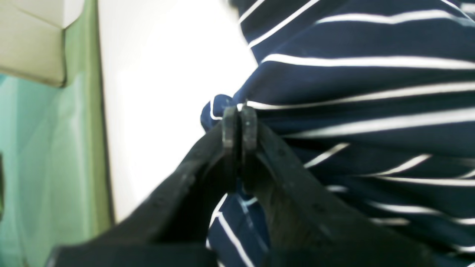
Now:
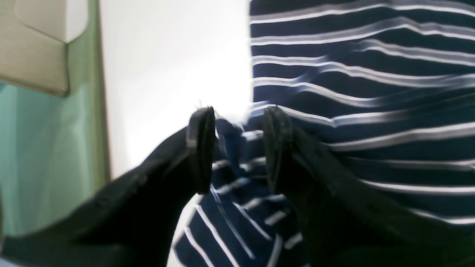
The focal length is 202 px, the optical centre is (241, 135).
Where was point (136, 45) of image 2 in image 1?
[135, 28]
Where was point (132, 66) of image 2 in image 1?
[131, 53]
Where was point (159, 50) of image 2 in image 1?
[160, 33]
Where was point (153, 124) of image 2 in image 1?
[153, 119]
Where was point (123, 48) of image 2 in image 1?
[122, 31]
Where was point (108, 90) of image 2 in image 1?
[106, 80]
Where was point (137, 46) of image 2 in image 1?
[136, 29]
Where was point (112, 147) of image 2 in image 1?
[109, 144]
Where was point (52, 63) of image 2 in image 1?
[49, 51]
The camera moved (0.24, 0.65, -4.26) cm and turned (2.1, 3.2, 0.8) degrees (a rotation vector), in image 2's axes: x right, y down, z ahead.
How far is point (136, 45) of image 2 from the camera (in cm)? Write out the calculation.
In image 1: (135, 28)
Lens distortion: small
With the camera's turn undone = (135, 28) rotated by (-2.1, -3.2, -0.8) degrees = (121, 36)
Shift in x = 121 - 136 = -15 px
Pixels from centre = 121 - 241 = -120 px
Depth = (focal length * move right - pixels from centre * move ahead) / shift = (202 * 0.24 - (-120) * (-4.26)) / (-15) = (48.48 - 511.2) / (-15) = -462.72 / (-15) = 30.8 cm
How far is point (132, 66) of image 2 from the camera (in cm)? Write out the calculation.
In image 1: (131, 53)
Lens distortion: small
With the camera's turn undone = (131, 53) rotated by (-2.1, -3.2, -0.8) degrees = (116, 61)
Shift in x = 116 - 132 = -16 px
Pixels from centre = 116 - 241 = -125 px
Depth = (focal length * move right - pixels from centre * move ahead) / shift = (202 * 0.24 - (-125) * (-4.26)) / (-16) = (48.48 - 532.5) / (-16) = -484.02 / (-16) = 30.3 cm
